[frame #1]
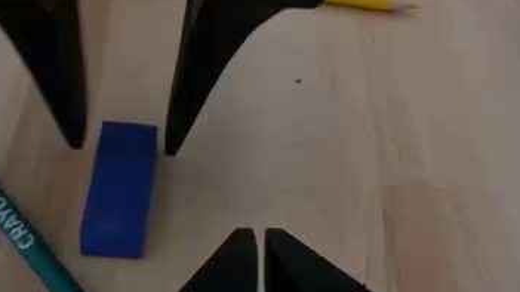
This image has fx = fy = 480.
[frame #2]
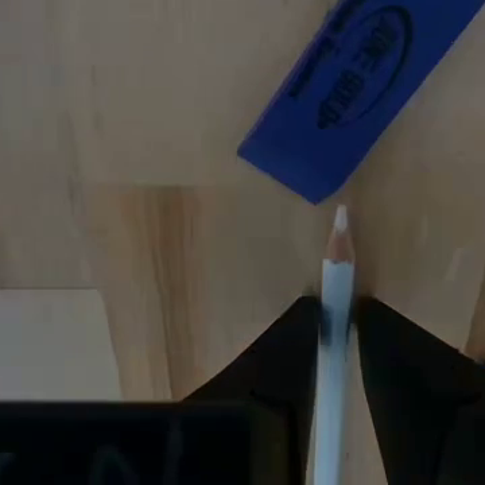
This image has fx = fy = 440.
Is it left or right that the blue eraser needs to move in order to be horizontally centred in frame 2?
left
